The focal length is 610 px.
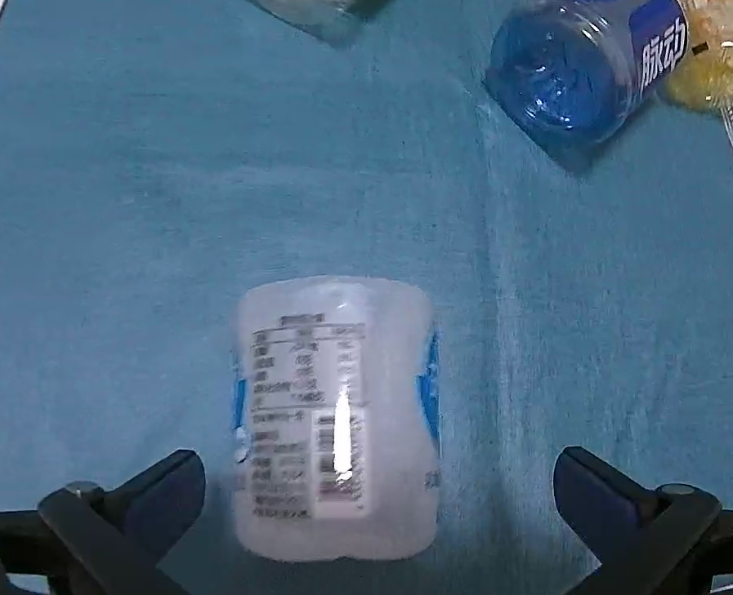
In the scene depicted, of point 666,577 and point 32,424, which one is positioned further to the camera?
point 32,424

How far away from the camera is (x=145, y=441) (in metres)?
0.193

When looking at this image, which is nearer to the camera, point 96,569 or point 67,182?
point 96,569

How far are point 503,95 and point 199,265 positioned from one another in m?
0.151

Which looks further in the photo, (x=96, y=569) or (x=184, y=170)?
(x=184, y=170)

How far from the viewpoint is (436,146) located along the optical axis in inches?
9.85

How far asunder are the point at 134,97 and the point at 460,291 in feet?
0.507

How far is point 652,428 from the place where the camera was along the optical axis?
23.4cm

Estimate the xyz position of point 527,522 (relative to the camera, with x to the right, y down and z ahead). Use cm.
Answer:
(6.0, 8.4, 21.2)

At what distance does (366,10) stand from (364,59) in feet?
0.102

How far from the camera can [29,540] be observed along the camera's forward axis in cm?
8.4

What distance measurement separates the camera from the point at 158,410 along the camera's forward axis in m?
0.197

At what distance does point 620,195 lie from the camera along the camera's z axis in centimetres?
26.5

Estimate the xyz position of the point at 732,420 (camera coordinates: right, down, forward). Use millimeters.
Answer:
(172, 57, 244)

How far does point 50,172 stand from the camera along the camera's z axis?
0.213 meters

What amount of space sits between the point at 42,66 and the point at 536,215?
0.736 feet

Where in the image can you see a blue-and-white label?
[339,423]

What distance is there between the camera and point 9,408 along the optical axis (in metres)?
0.185
